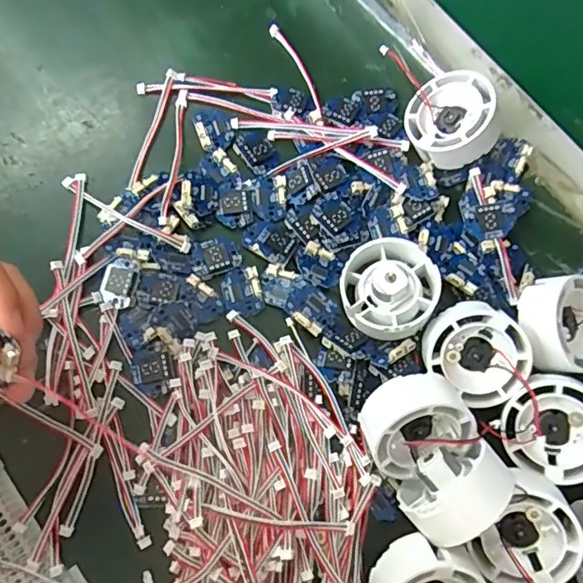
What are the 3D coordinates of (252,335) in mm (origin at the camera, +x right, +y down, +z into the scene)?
(-22, 25, 297)

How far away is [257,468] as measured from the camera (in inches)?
10.67

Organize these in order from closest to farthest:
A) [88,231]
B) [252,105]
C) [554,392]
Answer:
[554,392], [88,231], [252,105]

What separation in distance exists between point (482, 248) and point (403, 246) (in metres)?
0.060

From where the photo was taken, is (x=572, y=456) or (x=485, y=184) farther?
(x=485, y=184)

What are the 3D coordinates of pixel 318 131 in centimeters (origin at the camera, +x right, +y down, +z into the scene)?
(1.7, -10.2, 33.4)

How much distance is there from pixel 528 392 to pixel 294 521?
139 millimetres

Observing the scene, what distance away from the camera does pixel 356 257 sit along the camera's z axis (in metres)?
0.302

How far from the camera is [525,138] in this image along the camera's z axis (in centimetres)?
34.2

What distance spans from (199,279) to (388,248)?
0.364 ft

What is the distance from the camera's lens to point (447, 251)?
12.67 inches

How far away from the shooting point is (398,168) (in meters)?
0.333

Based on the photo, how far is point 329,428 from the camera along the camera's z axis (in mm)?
274

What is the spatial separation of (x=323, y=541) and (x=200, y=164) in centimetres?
22.6

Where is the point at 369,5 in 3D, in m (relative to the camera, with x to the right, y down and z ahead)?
(0.054, -0.197, 0.361)

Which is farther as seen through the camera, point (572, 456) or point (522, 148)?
point (522, 148)

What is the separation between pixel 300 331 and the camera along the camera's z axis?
0.308m

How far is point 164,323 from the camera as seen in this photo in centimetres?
28.8

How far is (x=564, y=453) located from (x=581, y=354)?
0.183 ft

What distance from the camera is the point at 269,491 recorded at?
270 mm

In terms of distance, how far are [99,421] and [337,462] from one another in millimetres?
128

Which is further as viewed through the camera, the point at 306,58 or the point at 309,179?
the point at 306,58

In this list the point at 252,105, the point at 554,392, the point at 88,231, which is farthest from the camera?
the point at 252,105
